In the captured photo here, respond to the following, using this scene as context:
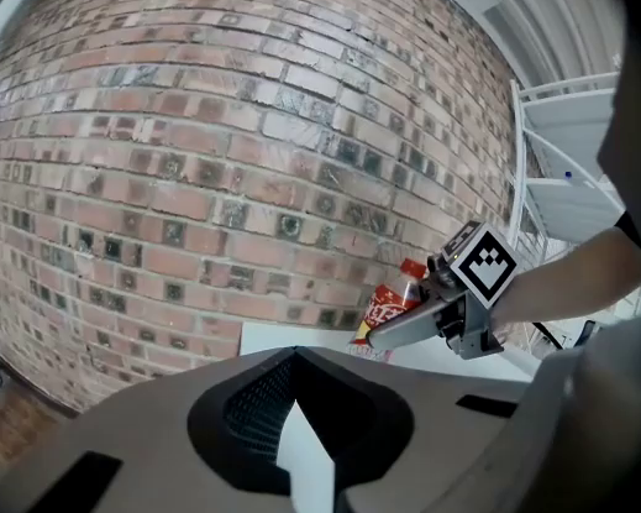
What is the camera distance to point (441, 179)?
1.524 ft

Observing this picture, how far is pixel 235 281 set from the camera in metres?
0.345

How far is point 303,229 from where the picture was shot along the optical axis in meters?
0.367

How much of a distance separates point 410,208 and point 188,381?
509 mm

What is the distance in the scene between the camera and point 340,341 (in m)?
0.465

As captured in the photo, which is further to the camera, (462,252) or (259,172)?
(259,172)

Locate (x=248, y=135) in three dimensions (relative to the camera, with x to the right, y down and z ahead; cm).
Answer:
(-12.8, -22.5, 29.0)

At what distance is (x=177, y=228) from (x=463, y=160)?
0.793 meters

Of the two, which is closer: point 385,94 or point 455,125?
point 385,94

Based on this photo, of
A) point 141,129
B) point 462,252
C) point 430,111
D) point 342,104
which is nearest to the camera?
point 462,252

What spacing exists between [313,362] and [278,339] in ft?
1.169

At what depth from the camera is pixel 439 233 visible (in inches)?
19.73

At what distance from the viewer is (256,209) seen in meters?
0.328

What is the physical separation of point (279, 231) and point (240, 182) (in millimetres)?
120

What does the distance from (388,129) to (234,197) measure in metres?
0.379

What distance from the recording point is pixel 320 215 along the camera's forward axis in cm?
37.2

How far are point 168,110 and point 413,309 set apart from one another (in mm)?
514

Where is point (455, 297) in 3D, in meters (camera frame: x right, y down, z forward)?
(0.146, 0.045, 0.182)

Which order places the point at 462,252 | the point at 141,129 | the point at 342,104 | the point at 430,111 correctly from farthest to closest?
the point at 430,111
the point at 342,104
the point at 141,129
the point at 462,252

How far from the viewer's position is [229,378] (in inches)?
2.56

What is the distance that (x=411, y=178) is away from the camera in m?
0.428

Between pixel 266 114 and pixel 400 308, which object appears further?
pixel 266 114

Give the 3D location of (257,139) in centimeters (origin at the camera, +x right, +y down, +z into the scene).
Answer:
(-11.3, -21.9, 29.7)
